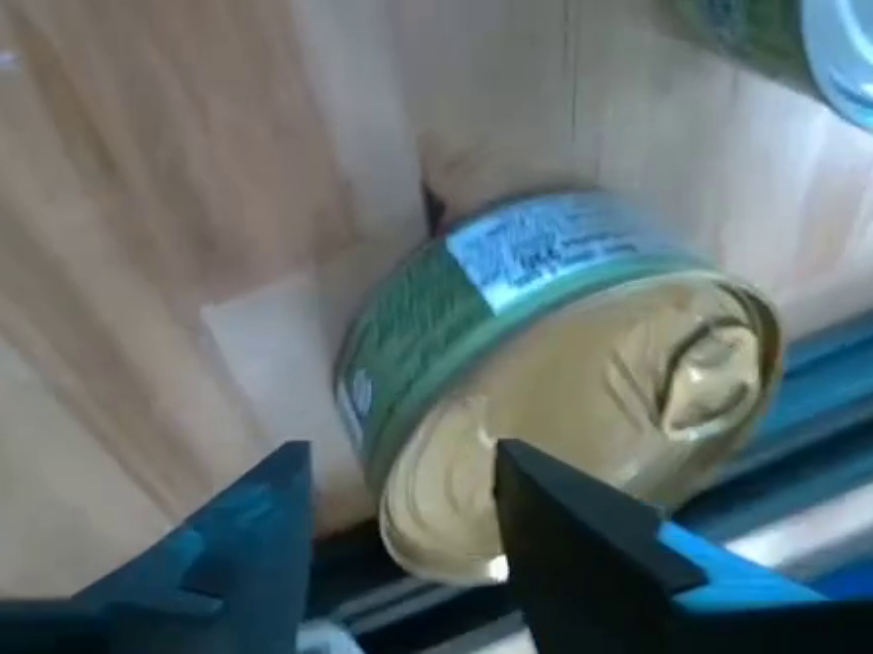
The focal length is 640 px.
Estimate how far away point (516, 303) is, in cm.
11.0
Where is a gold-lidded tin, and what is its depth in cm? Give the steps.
Pixel: (557, 376)
Edges: (358, 454), (746, 287)
Apparent size = √((746 - 358)² + (454 - 287)²) = 422 px
Physical size ≈ 7.8 cm
Distance from the camera = focal length · physical size / apparent size = 640 · 7.8 / 422 = 11.8 cm
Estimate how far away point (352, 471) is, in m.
0.17
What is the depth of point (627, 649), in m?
0.07
